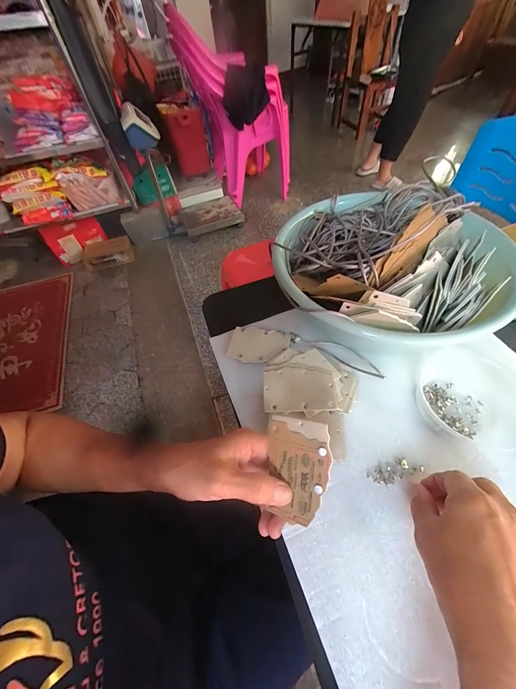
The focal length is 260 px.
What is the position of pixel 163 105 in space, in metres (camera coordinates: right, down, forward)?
(-0.541, -1.363, 1.499)

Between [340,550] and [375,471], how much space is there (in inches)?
3.26

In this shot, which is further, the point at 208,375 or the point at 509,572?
the point at 208,375

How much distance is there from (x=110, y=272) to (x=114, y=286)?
0.143m

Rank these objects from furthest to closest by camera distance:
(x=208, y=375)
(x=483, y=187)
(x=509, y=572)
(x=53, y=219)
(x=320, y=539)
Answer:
(x=53, y=219)
(x=208, y=375)
(x=483, y=187)
(x=320, y=539)
(x=509, y=572)

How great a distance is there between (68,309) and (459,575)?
1966 mm

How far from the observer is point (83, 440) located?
288mm

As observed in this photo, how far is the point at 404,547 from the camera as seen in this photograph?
245 mm

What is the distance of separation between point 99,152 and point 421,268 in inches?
77.66

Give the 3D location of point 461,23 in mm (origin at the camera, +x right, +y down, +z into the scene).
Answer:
(1087, -1711, 1399)

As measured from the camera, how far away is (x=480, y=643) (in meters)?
0.146

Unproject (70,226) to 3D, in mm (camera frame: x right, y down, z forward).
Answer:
(-1168, -734, 1628)

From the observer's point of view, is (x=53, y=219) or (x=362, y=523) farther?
(x=53, y=219)

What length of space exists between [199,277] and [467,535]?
1679mm

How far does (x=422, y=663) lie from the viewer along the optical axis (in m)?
0.205

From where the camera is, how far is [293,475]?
229 mm

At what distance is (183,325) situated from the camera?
1.465 meters

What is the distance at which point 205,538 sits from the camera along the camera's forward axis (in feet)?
1.148

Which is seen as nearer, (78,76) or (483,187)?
(483,187)

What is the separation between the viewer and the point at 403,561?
240 mm

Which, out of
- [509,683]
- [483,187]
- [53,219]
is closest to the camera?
[509,683]

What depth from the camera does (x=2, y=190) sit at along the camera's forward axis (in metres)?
1.411

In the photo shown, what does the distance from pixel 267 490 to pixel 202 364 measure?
1.074 m
